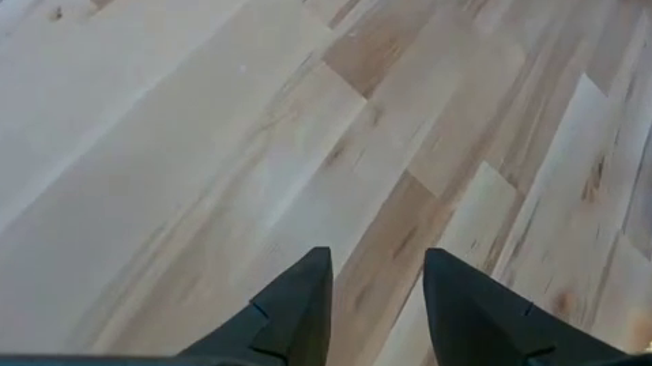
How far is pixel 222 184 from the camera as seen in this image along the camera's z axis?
22.6 centimetres

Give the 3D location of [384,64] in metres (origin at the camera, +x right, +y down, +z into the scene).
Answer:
(0.038, -0.076, 0.282)

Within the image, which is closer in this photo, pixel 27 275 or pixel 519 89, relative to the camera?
pixel 27 275

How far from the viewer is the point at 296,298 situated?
7.6 centimetres

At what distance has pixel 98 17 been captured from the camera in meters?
0.220

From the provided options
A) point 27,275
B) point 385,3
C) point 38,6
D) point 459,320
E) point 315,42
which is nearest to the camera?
point 459,320

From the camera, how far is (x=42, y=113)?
0.661 feet

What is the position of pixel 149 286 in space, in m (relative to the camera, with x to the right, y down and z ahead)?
(-0.080, 0.047, 0.202)

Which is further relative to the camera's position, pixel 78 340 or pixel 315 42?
pixel 315 42

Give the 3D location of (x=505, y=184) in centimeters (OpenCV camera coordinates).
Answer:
(12.5, 0.1, 30.1)

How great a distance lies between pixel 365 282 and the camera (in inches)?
9.58

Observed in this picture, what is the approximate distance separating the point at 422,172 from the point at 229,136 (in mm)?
120

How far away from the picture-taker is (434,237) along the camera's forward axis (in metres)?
0.268

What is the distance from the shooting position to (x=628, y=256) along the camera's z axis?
335 millimetres

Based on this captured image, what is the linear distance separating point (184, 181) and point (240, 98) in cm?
5.4

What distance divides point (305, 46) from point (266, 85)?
3.7cm

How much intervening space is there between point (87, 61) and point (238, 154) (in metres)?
0.082

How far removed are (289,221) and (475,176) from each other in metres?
0.135

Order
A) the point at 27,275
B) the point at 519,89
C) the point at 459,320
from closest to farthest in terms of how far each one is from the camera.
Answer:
1. the point at 459,320
2. the point at 27,275
3. the point at 519,89

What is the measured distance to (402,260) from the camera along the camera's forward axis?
25.6cm

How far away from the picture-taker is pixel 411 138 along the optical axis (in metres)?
0.278

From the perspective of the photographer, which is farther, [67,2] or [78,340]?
[67,2]

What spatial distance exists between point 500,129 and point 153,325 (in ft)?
0.828
